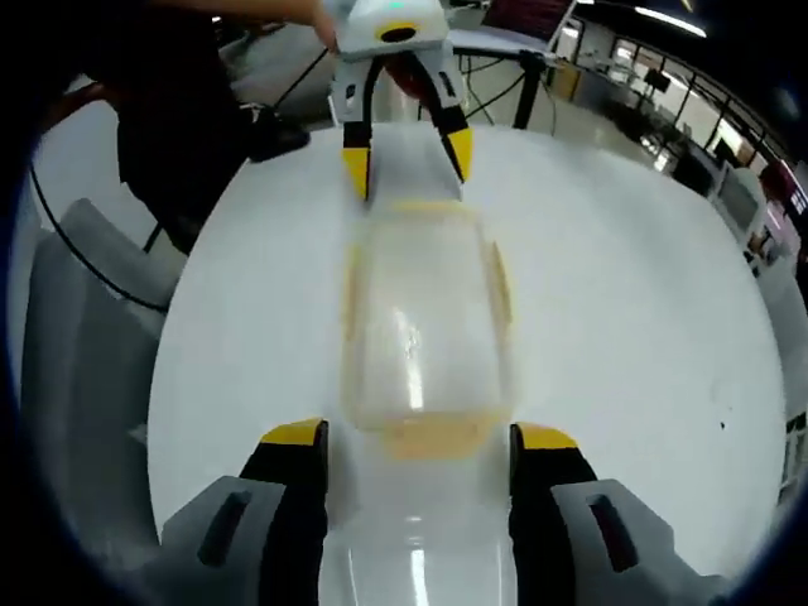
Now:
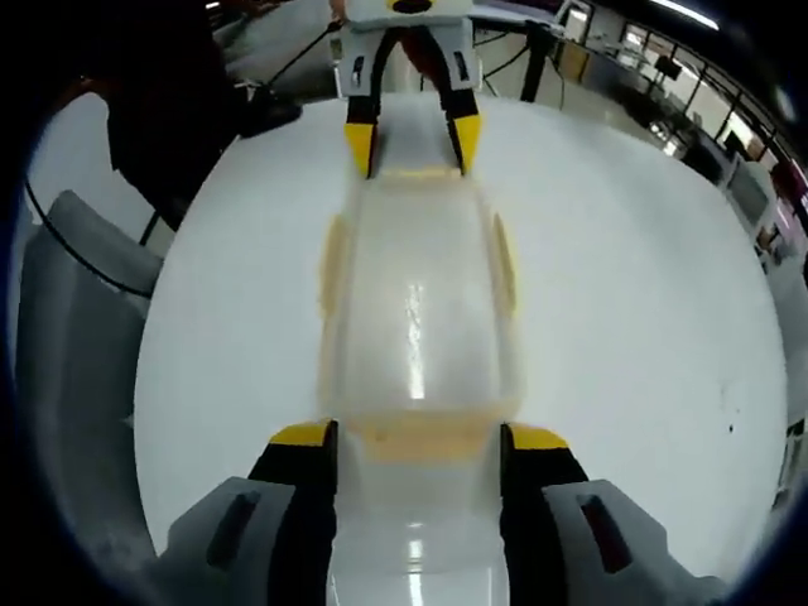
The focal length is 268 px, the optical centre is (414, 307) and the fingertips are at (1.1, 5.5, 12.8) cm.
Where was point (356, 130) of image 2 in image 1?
[353, 154]
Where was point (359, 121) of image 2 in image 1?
[354, 146]
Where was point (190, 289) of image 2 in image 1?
[204, 306]
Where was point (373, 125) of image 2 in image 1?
[367, 149]
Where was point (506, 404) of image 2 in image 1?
[506, 406]
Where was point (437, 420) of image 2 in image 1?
[441, 421]
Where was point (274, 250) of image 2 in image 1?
[288, 272]
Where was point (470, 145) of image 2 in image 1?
[465, 164]
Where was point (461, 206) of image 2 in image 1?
[458, 228]
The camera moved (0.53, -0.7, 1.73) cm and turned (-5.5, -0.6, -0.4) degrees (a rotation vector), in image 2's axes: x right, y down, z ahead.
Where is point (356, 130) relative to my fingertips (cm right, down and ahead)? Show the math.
Match in image 1: (353, 154)
Lens distortion: too large to triangulate
Depth ≈ 15.5 cm
Right of the camera ≈ -4.0 cm
Down from the camera ≈ -12.4 cm
Offset = (right, down, depth) − fingertips = (-4.0, -12.4, 15.5) − (1.1, 5.5, 12.8) = (-5.1, -17.9, 2.7) cm
Would closing now pinch that exact spot? no
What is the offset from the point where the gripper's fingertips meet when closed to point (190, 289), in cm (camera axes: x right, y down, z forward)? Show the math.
Match in image 1: (204, 306)
Lens distortion: too large to triangulate
Depth ≈ 16.6 cm
Right of the camera ≈ -18.8 cm
Down from the camera ≈ -1.5 cm
Offset = (right, down, depth) − fingertips = (-18.8, -1.5, 16.6) − (1.1, 5.5, 12.8) = (-19.9, -7.0, 3.8) cm
Would closing now pinch that exact spot? no
